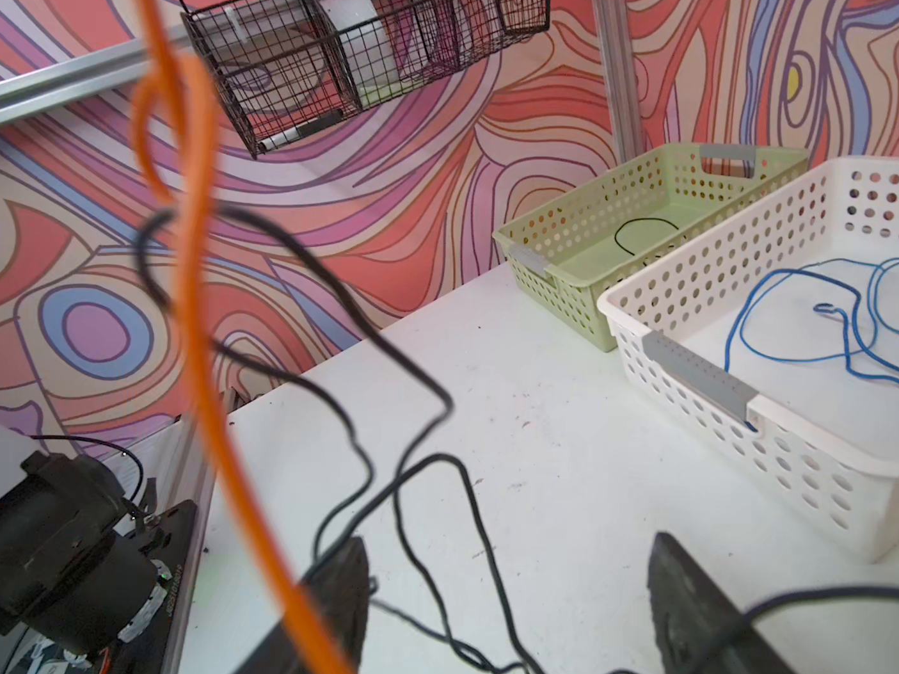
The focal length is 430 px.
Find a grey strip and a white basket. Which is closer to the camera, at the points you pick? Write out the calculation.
Grey strip: pixel (724, 389), depth ≈ 23.5 cm
White basket: pixel (848, 448), depth ≈ 18.8 cm
Depths: 18.8 < 23.5
Closer to the camera: white basket
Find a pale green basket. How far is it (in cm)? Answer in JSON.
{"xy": [677, 184], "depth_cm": 61.0}
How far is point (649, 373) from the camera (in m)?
0.330
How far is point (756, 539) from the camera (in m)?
0.248
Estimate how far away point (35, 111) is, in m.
0.433
